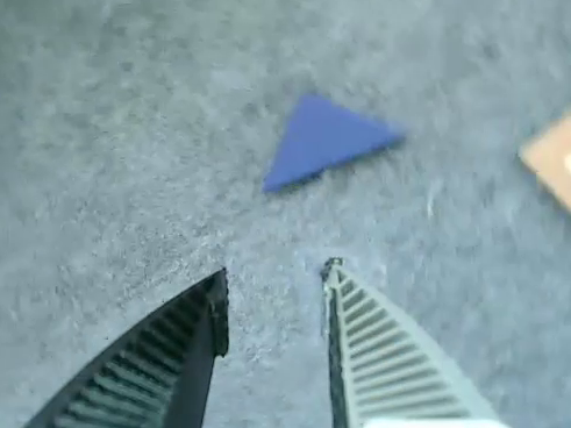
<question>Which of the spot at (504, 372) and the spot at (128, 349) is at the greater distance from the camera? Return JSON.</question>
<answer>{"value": "spot at (504, 372)"}</answer>
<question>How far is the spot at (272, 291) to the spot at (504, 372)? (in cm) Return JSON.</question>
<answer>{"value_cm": 11.2}</answer>
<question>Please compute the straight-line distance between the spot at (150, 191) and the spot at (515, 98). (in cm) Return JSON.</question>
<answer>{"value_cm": 16.3}</answer>
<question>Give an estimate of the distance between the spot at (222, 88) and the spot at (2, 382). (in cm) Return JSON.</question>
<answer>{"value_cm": 20.9}</answer>
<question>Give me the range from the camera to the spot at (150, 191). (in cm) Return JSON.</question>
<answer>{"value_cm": 24.6}</answer>
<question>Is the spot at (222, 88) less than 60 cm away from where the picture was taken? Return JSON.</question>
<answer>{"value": true}</answer>
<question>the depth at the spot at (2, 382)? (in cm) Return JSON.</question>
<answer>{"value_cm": 29.0}</answer>
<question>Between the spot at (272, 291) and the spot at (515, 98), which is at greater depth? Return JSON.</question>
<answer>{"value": "spot at (272, 291)"}</answer>
